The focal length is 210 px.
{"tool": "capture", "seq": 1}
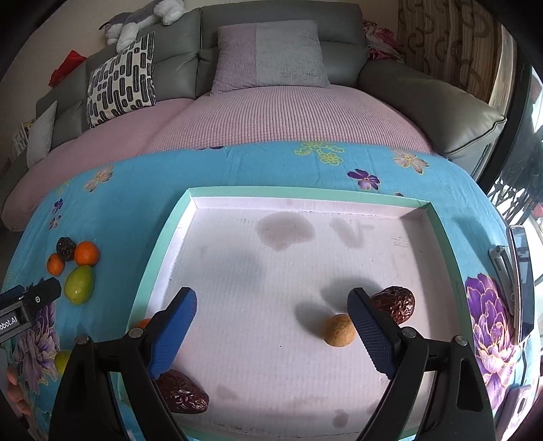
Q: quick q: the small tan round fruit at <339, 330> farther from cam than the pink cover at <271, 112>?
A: no
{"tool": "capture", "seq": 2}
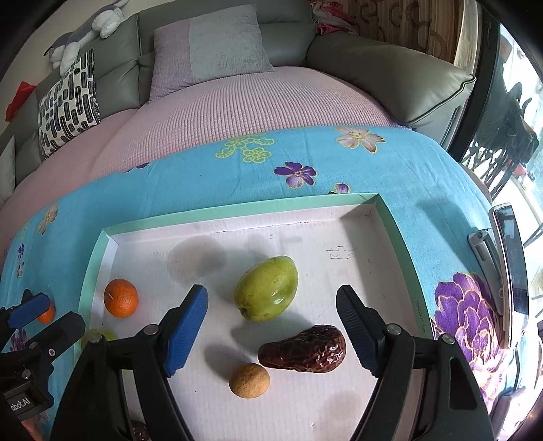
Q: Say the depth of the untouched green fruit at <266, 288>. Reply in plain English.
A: The untouched green fruit at <266, 288> is at a depth of 125 mm.
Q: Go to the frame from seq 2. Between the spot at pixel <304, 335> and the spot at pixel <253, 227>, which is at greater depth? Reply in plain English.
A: Between the spot at pixel <304, 335> and the spot at pixel <253, 227>, the one lying at greater depth is the spot at pixel <253, 227>.
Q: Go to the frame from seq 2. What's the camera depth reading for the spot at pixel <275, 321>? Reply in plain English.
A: The spot at pixel <275, 321> lies at roughly 148 mm from the camera.
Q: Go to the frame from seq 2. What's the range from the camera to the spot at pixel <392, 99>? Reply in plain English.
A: Measured from the camera, the spot at pixel <392, 99> is 338 mm away.
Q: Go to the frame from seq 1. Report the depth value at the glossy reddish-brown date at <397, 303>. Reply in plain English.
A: The z-distance from the camera to the glossy reddish-brown date at <397, 303> is 130 mm.
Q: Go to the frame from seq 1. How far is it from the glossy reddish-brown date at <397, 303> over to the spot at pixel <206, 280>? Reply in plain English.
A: Measured point to point, the glossy reddish-brown date at <397, 303> and the spot at pixel <206, 280> are 166 mm apart.
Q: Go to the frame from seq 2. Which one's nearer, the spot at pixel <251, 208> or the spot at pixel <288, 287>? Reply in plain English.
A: In the depth comparison of the spot at pixel <251, 208> and the spot at pixel <288, 287>, the closer one is the spot at pixel <288, 287>.
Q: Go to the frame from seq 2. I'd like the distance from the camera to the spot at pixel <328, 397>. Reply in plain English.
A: The spot at pixel <328, 397> is at a depth of 111 mm.
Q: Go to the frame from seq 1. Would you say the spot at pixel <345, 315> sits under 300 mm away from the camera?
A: yes
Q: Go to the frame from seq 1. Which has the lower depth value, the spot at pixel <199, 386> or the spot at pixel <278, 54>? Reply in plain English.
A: Of the spot at pixel <199, 386> and the spot at pixel <278, 54>, the lower depth value goes to the spot at pixel <199, 386>.
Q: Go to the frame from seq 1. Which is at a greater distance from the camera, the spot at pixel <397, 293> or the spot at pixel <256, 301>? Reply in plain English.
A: Of the spot at pixel <397, 293> and the spot at pixel <256, 301>, the more remote from the camera is the spot at pixel <256, 301>.
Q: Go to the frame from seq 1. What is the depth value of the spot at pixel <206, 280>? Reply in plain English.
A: The depth of the spot at pixel <206, 280> is 186 mm.
